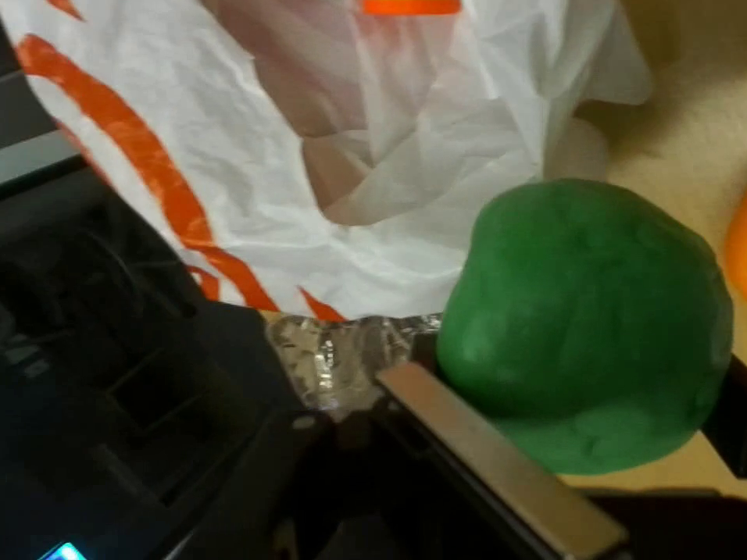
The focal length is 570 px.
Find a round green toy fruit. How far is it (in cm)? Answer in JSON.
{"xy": [580, 310], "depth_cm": 12.3}
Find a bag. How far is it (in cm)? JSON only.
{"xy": [424, 255], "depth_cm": 26.8}
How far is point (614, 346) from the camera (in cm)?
12.2
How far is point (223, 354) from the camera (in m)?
2.932
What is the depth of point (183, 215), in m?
0.294
